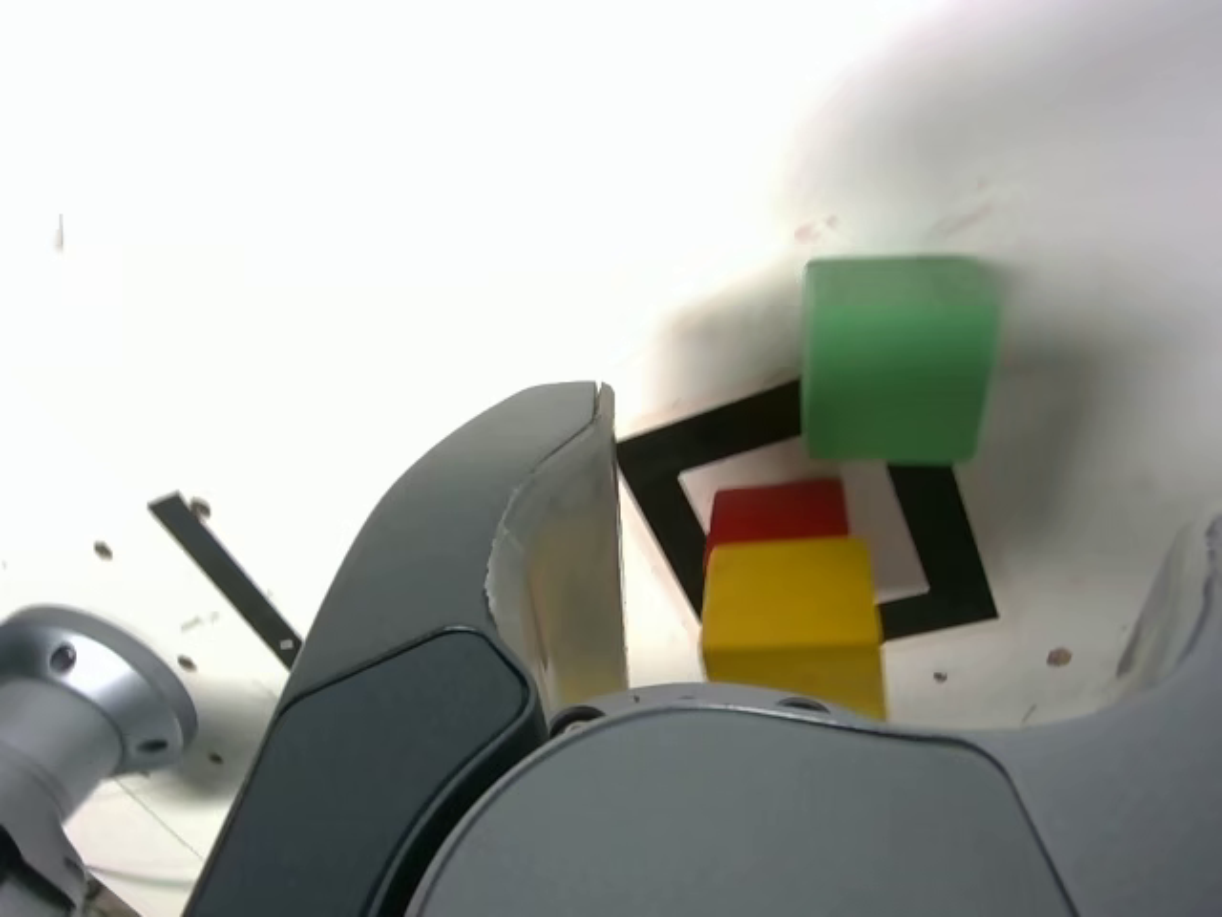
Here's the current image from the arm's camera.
Q: So how far is the yellow cube at pixel [791, 616] from the green cube at pixel [902, 329]?
A: 0.070 m
Q: Edge to edge, how wide is the green cube at pixel [902, 329]?
A: 0.041 m
Q: Could you estimate how far the green cube at pixel [902, 329] is from the camera?
A: 0.166 m
